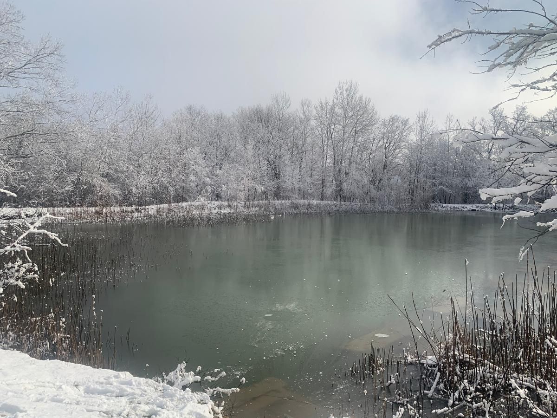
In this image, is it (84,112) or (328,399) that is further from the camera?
(84,112)

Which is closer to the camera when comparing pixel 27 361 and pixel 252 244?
pixel 27 361

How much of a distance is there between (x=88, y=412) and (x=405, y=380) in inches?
128

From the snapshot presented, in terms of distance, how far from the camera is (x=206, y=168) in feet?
98.9

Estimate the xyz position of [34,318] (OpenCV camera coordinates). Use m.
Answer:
(-3.64, 1.63, 5.20)

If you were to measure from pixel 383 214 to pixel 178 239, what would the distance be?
57.4 feet

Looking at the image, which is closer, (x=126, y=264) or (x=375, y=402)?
(x=375, y=402)

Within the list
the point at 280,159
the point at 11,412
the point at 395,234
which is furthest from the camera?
the point at 280,159

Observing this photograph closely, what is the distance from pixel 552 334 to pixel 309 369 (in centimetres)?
271

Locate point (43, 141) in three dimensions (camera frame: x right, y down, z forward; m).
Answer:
(-7.65, -2.20, 11.37)

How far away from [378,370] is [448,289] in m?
4.37

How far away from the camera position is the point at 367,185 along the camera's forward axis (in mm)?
31181

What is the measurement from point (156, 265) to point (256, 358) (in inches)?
235

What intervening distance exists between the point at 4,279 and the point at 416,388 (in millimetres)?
5825

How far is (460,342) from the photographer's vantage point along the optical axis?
4.19m

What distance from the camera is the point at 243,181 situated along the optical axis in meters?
27.7

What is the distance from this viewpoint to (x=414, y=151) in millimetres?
34230

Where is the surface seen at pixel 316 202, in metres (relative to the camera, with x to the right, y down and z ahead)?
(3.12, -0.56, 28.53)

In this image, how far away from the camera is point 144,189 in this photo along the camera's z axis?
25875 mm

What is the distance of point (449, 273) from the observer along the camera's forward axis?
9.15 meters

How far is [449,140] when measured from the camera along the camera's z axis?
31.6 meters

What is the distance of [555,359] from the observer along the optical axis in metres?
3.39

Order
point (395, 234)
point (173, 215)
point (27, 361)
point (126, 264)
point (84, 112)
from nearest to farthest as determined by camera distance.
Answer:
point (27, 361) → point (126, 264) → point (395, 234) → point (173, 215) → point (84, 112)
